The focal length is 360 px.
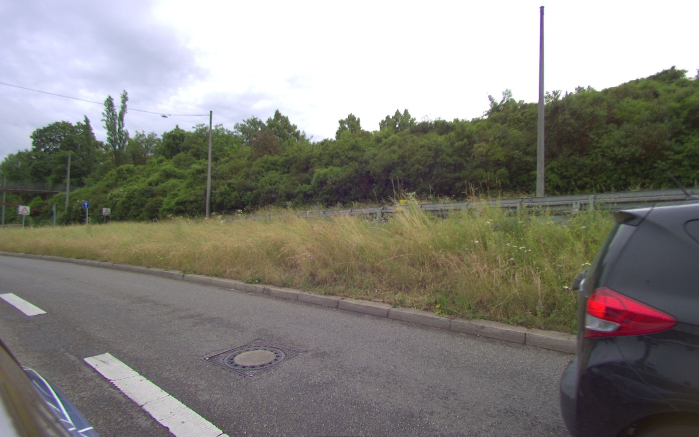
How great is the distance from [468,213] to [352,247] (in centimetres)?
261

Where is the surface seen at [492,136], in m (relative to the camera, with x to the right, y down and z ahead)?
(9.55, -5.10, 23.46)

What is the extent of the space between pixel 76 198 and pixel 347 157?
4964cm

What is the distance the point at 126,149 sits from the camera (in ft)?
247

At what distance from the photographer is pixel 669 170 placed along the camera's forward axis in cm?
1729

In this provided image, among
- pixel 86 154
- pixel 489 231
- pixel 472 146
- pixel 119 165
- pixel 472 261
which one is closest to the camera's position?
pixel 472 261

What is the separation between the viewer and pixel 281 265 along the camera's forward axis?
7.54m

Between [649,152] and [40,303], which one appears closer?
[40,303]

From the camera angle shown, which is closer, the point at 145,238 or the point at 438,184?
the point at 145,238

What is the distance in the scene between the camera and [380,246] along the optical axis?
7663 mm

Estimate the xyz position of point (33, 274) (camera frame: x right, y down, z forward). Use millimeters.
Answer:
(-9694, 1717, 11333)

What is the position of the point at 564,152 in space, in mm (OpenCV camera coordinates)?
(12320, -3536, 20283)

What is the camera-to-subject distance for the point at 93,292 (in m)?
7.89

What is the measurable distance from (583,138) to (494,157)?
4.57 meters

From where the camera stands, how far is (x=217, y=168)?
48.3 m

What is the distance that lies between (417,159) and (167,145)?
6180 cm

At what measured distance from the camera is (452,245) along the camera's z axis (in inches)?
261

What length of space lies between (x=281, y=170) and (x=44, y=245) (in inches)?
898

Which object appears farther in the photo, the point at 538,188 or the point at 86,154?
the point at 86,154

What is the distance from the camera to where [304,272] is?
24.5ft

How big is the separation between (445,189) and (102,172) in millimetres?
67087

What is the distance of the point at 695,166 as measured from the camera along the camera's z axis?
17.0 meters

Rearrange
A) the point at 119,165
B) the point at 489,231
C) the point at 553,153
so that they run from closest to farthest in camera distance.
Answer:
1. the point at 489,231
2. the point at 553,153
3. the point at 119,165
